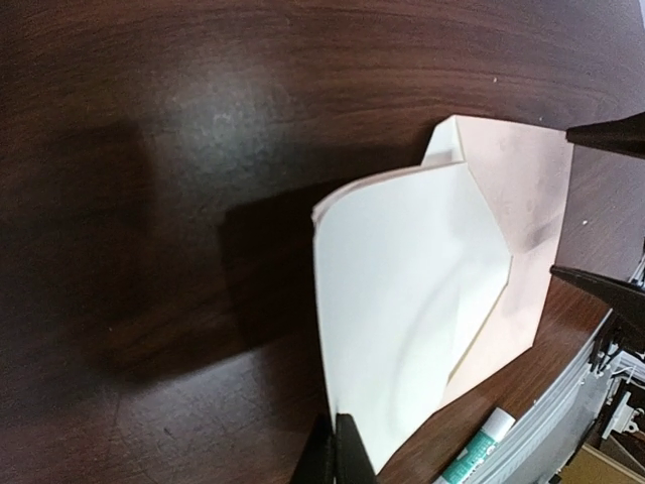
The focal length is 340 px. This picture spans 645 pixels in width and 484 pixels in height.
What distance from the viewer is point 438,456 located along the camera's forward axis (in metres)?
0.21

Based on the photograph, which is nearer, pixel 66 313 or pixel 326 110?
pixel 66 313

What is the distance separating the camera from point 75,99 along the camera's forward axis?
0.07 m

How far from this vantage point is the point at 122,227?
84 mm

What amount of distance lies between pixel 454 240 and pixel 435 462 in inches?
6.91

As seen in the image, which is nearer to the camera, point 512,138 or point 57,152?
point 57,152

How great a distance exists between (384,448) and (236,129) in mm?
150

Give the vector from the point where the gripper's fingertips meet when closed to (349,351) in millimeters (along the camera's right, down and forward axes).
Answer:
(5, -21, 15)

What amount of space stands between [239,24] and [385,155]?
0.223 feet

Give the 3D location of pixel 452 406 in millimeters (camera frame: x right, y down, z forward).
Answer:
(77, 99, 193)

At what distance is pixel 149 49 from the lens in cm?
7.4

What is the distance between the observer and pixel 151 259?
0.296 feet

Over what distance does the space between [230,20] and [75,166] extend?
0.06 meters

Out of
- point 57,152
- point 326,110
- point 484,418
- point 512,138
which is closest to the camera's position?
point 57,152

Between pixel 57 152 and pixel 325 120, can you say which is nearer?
pixel 57 152

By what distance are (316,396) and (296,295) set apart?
4.9 centimetres

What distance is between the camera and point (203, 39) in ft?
0.26

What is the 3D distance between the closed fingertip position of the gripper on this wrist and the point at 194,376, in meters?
0.05

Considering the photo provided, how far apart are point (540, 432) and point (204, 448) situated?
404 mm

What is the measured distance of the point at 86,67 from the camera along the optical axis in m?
0.07

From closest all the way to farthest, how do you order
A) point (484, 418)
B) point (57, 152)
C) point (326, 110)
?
point (57, 152) < point (326, 110) < point (484, 418)

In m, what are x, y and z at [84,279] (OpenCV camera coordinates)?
(-0.072, 0.008, 0.081)

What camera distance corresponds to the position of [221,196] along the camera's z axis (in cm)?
9.6

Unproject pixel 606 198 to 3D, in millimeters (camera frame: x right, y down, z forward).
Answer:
(271, -53, 256)

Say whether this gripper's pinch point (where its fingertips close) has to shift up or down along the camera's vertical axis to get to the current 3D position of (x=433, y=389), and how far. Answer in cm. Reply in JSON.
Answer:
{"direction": "down", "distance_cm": 1.8}

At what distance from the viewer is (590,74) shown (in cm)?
19.5

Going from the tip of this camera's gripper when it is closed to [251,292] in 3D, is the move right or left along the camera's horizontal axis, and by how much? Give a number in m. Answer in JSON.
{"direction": "left", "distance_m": 0.027}
